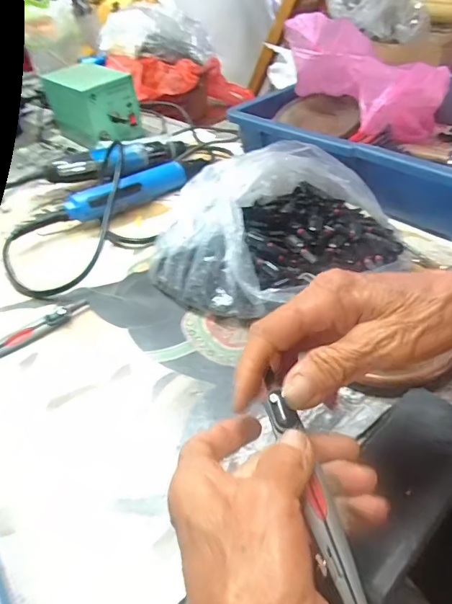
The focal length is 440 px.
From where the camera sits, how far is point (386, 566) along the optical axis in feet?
0.78

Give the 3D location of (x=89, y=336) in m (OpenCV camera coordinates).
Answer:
(-0.127, 0.032, 0.413)

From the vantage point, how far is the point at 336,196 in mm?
468

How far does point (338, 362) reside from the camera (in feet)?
0.69

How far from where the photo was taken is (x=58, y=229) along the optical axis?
1.810ft

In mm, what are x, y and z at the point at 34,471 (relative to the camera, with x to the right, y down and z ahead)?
(-135, 119, 314)

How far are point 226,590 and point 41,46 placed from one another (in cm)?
123.1

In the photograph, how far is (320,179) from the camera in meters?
0.46

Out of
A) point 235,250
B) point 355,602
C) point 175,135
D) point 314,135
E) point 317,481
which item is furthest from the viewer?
point 175,135

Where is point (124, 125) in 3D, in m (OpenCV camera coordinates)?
(-0.164, -0.284, 0.716)

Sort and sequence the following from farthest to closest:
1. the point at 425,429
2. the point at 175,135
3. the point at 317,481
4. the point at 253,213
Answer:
1. the point at 175,135
2. the point at 253,213
3. the point at 425,429
4. the point at 317,481

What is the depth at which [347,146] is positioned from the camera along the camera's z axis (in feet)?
1.58

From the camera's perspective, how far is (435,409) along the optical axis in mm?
309

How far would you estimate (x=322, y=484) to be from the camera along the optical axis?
0.20 m

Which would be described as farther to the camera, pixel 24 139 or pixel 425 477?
pixel 24 139

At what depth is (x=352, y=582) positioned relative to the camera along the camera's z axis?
0.17 m

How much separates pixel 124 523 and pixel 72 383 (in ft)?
0.44

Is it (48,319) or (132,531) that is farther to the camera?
(48,319)

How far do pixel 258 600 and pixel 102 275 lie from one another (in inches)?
16.34

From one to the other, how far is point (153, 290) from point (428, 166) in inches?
11.61

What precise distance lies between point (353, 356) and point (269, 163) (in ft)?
0.87

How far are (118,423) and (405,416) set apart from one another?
0.21 meters

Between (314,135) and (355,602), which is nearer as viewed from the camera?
(355,602)
